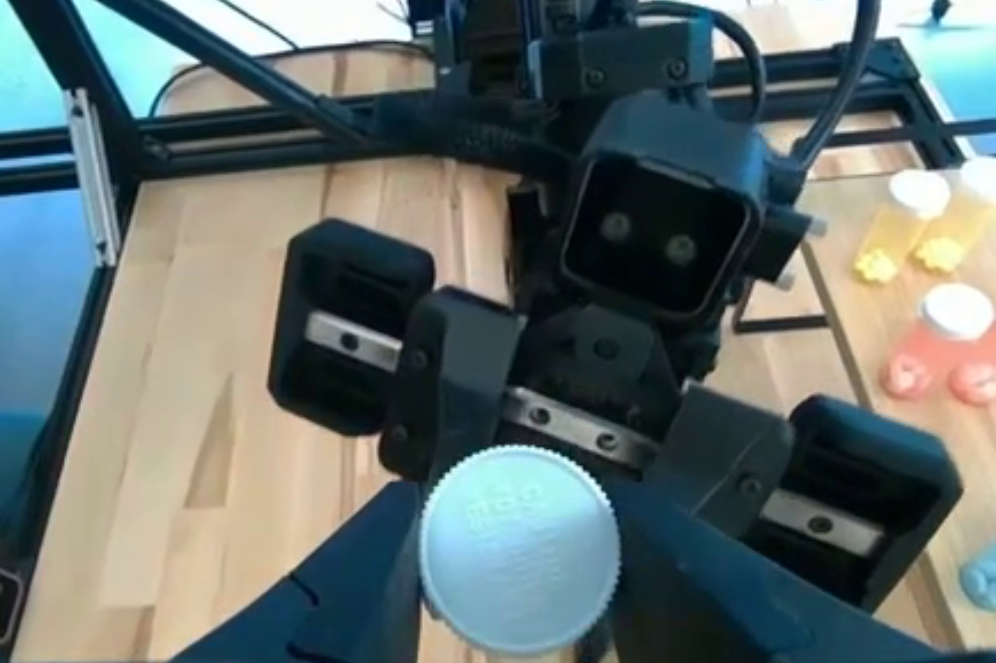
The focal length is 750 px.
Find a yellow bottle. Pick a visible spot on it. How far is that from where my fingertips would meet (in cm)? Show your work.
Where the fingertips would meet: at (518, 507), depth ≈ 10.9 cm
Yellow bottle: at (919, 193), depth ≈ 36.1 cm
Forward = object depth - fingertip depth = 36.1 - 10.9 = 25.2 cm
Right of the fingertips ≈ 22.1 cm
Down from the fingertips ≈ -11.0 cm
Distance = sqrt(forward^2 + right^2 + down^2) = sqrt(25.2^2 + 22.1^2 + (-11.0)^2) = 35.3 cm
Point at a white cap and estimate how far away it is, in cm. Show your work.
Position in the image: (519, 537)
Opposite edges: (518, 446), (518, 654)
Size in the image = 654 - 446 = 208 px
Real size ≈ 2.6 cm
Distance from the camera = focal length * real size / size in the image = 750 * 2.6 / 208 = 9.4 cm
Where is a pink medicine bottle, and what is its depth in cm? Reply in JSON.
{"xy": [953, 320], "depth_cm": 32.0}
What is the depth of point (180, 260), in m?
0.666
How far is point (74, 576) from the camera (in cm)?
51.3
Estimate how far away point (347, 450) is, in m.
0.548
